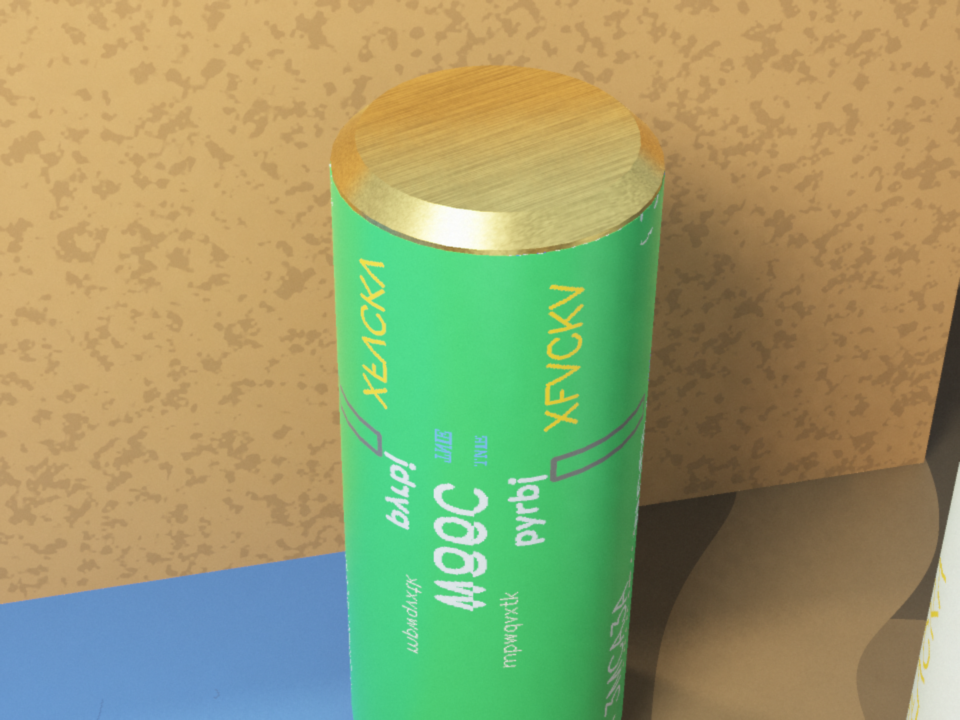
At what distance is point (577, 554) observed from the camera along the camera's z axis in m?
0.334

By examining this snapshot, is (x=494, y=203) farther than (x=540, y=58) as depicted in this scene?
No

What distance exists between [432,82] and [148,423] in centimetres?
11.0

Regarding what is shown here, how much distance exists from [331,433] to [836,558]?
4.49 inches

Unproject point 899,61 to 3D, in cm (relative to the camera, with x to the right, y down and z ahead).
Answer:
(8.2, -5.9, 38.7)

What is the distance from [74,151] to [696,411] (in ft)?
0.490

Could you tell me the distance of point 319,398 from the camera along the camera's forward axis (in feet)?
1.321

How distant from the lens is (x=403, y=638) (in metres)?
0.347

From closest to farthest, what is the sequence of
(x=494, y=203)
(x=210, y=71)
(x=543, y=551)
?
(x=494, y=203)
(x=543, y=551)
(x=210, y=71)

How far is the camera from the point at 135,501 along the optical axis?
40.8 centimetres

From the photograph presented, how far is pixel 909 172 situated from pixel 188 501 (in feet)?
0.537

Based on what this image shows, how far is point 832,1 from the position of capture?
375mm

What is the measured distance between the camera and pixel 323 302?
0.389 metres

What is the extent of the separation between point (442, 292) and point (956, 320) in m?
0.239

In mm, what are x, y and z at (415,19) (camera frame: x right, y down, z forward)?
(-12, -62, 356)

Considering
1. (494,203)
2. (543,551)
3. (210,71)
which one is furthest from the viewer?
(210,71)

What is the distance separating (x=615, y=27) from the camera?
1.204ft

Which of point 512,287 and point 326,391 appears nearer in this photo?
point 512,287

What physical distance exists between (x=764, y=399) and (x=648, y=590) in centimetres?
5.0

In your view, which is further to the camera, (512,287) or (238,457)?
(238,457)

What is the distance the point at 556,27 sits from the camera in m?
0.364

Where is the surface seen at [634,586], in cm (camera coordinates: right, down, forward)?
(3.3, 4.9, 42.2)

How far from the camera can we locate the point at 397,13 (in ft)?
1.163
